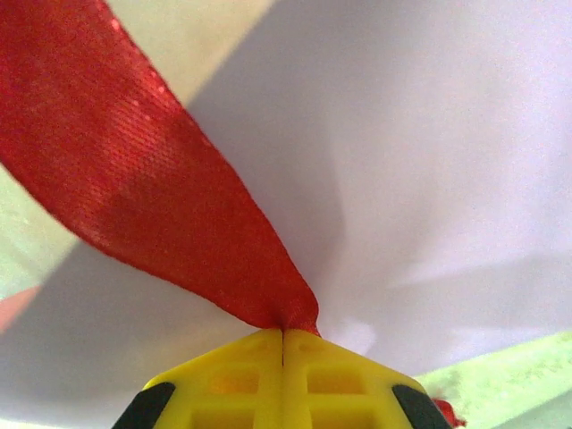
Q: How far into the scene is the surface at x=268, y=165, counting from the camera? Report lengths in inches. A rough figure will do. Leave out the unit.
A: 4
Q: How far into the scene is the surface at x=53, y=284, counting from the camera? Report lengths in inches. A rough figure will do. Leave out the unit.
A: 4
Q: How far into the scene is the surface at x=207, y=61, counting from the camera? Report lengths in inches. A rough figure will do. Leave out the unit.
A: 3
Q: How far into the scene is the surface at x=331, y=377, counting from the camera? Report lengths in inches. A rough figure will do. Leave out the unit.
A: 3
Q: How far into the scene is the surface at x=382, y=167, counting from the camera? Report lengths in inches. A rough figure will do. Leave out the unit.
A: 5
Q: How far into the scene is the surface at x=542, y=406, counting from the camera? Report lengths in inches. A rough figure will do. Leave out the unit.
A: 22
